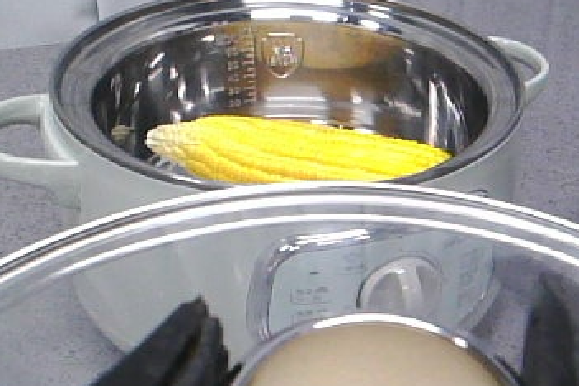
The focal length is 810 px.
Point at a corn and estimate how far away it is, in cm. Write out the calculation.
Pixel: (299, 149)
Opposite edges: (155, 150), (444, 150)
Apparent size = 444 − 155 = 289 px
Physical size ≈ 16.3 cm
Depth = focal length × physical size / apparent size = 810 × 16.3 / 289 = 45.7 cm
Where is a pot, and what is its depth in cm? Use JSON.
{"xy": [109, 193], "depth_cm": 34.3}
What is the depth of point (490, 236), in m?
0.197
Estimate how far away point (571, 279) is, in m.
0.192
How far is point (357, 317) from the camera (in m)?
0.110
